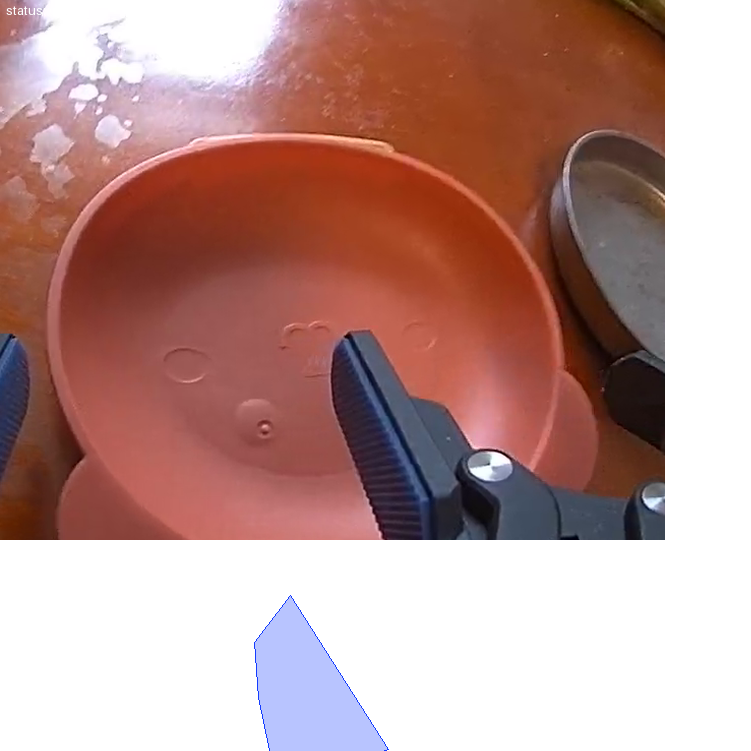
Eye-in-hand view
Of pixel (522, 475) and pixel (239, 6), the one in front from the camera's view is pixel (522, 475).
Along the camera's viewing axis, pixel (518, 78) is 32.6 centimetres out.
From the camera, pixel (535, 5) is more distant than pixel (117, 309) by 22.0 centimetres.
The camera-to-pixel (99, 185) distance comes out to 20.3 centimetres.
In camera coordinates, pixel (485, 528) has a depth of 7.9 centimetres.
